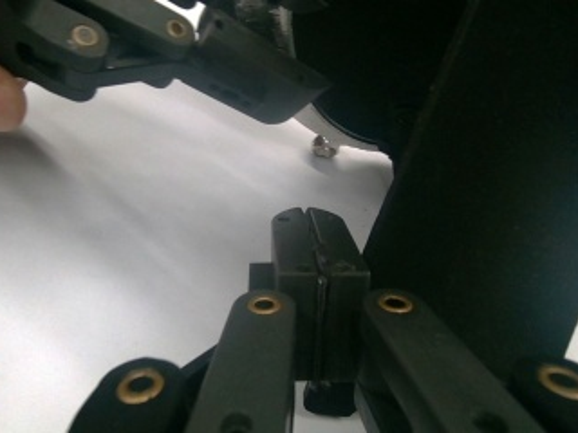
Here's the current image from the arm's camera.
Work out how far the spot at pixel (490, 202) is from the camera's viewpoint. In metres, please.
around 0.084 m
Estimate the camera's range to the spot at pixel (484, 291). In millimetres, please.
around 85 mm
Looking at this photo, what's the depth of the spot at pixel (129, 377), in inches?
around 2.1 in
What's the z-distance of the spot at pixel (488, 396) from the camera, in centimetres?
around 5.1 cm
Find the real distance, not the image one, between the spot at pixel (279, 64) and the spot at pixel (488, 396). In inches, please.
around 3.7 in
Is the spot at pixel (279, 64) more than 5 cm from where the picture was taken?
yes
